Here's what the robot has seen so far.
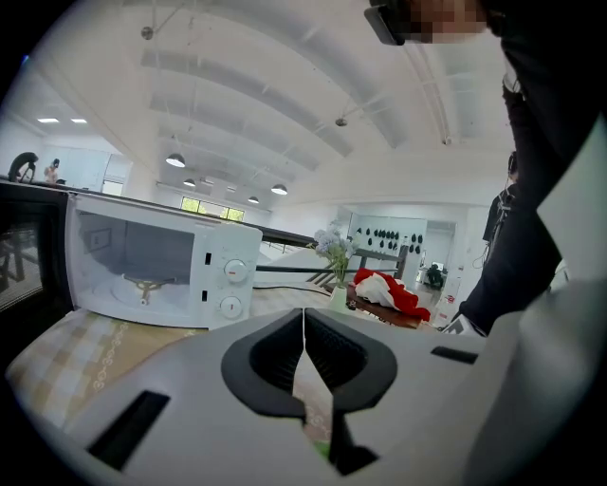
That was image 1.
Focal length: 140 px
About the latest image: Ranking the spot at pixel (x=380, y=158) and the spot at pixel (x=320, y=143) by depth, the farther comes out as the spot at pixel (x=320, y=143).
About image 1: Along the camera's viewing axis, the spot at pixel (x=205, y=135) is 10.2 feet out.
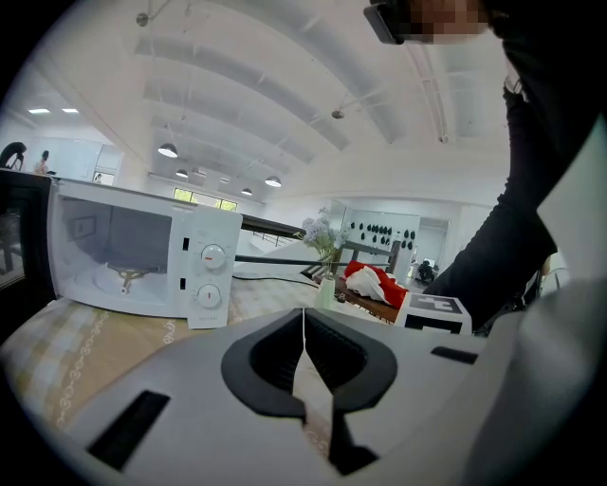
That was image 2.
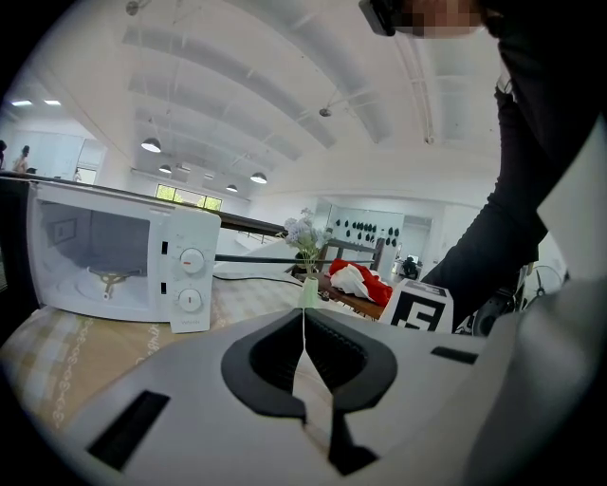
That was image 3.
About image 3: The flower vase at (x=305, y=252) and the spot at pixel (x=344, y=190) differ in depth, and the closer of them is the flower vase at (x=305, y=252).
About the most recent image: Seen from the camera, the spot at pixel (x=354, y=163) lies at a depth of 10.6 feet.
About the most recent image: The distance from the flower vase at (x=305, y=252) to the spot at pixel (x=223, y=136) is 16.5 feet.
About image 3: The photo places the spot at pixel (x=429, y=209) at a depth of 10.4 feet.
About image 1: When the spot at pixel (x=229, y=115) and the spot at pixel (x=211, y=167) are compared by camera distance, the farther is the spot at pixel (x=211, y=167).
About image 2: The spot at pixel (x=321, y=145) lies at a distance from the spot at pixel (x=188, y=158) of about 16.0 feet.
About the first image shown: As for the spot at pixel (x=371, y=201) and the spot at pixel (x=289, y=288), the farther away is the spot at pixel (x=371, y=201).
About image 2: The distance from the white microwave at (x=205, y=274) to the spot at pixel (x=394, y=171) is 11.9 feet.
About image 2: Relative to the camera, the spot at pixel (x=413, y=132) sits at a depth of 7.0 feet.
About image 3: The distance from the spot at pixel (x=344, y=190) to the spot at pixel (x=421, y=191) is 5.6 feet.
